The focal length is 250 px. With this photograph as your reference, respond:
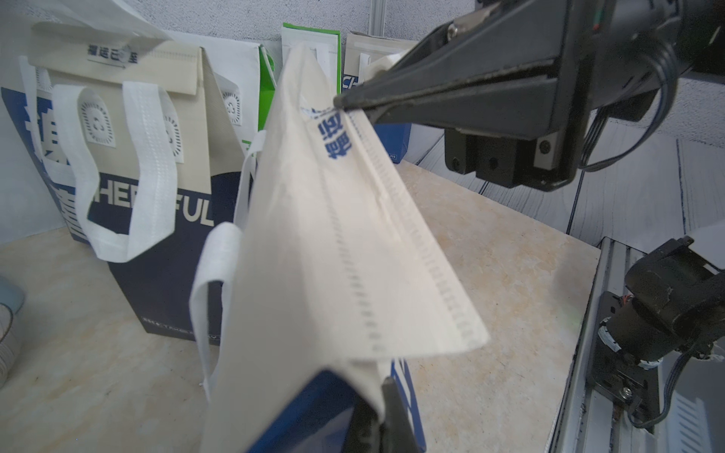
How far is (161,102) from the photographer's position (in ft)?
0.530

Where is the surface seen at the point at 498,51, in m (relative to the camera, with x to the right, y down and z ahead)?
(0.043, -0.060, 0.086)

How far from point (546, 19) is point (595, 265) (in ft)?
1.894

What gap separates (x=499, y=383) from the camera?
30.7cm

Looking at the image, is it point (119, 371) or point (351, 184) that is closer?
point (351, 184)

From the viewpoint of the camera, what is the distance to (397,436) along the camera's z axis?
6.3cm

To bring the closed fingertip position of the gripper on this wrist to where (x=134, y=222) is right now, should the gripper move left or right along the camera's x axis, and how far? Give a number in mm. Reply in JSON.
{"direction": "left", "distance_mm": 154}

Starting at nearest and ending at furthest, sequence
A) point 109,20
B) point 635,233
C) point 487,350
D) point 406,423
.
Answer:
point 406,423 → point 109,20 → point 487,350 → point 635,233

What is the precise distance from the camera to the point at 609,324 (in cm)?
35.7

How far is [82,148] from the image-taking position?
159 mm

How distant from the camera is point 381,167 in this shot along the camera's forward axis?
87 millimetres

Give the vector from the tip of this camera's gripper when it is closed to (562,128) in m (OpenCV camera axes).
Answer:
(0.084, -0.096, 0.016)

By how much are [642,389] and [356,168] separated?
1.467ft

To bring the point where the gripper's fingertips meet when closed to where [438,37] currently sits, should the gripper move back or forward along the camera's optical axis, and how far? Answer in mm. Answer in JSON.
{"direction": "forward", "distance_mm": 21}

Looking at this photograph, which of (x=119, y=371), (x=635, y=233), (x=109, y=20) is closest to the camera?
(x=109, y=20)

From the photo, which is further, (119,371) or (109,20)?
(119,371)

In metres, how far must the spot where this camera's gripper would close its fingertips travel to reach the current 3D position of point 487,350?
0.301

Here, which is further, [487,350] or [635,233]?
[635,233]

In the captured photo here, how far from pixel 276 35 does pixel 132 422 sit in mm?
662

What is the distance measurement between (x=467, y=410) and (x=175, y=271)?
1.054 feet

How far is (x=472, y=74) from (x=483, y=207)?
1.886 feet

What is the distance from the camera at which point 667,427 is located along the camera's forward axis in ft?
0.946

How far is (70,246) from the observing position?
367mm

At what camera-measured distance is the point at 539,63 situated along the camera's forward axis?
0.090m

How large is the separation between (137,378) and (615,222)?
839mm

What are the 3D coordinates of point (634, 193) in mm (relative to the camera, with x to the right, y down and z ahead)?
(535, -88, 513)

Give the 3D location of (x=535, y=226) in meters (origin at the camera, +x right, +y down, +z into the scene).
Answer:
(0.374, -0.025, 0.578)
